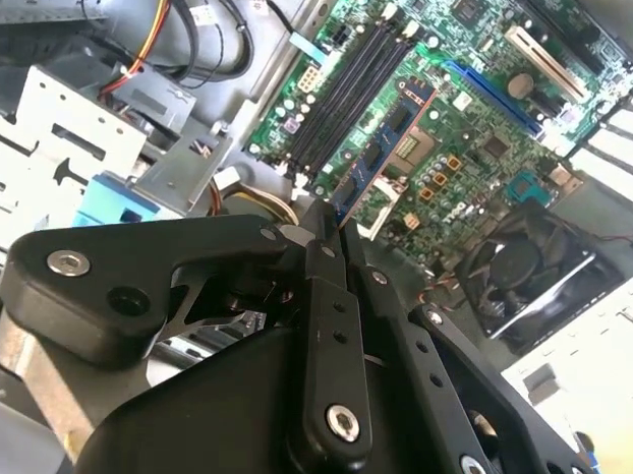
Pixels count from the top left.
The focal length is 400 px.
depth to the spot at [168, 114] (millimeters) = 307
the spot at [220, 366] → the spot at [630, 291] length (millimeters) = 277
the spot at [85, 350] depth (from camera) (millimeters) = 65
the spot at [630, 291] camera distance (millimeters) = 248
the spot at [596, 202] range from camera (millimeters) = 310
the spot at [288, 93] observed depth (millimeters) = 338
